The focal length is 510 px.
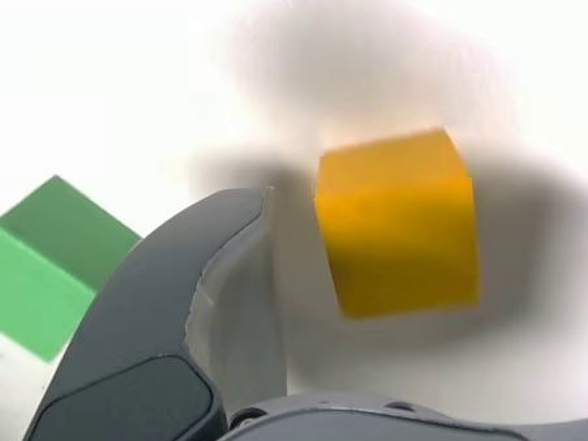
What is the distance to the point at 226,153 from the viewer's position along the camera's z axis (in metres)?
0.173

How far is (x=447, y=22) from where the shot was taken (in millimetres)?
150

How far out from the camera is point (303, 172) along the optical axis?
0.175 m

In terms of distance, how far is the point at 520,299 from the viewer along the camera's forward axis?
191 millimetres

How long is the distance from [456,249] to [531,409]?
0.392 feet

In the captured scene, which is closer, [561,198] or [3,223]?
[3,223]

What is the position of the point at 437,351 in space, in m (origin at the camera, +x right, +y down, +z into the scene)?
(0.057, 0.053, 0.205)

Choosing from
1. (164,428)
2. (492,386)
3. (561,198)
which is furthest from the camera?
(492,386)

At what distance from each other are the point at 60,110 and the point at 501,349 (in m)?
0.186

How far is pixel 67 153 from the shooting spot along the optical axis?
178 mm

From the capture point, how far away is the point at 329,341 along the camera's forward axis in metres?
0.207

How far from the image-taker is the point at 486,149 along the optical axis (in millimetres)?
166

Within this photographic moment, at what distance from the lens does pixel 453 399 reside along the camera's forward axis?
0.217m

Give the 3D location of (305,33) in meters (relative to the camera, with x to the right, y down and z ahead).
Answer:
(0.003, -0.056, 0.154)

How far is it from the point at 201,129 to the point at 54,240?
60 mm

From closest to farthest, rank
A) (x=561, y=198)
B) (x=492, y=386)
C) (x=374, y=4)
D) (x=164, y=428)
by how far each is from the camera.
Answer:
(x=164, y=428) → (x=374, y=4) → (x=561, y=198) → (x=492, y=386)

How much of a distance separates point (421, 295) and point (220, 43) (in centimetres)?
9.6

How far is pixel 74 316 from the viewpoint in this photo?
16.0 centimetres

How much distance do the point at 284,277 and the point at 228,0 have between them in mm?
98

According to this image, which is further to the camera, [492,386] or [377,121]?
[492,386]

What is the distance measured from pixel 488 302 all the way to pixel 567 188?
49 millimetres

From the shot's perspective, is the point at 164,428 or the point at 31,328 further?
the point at 31,328

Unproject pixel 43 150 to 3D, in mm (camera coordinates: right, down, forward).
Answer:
(-90, -25, 178)
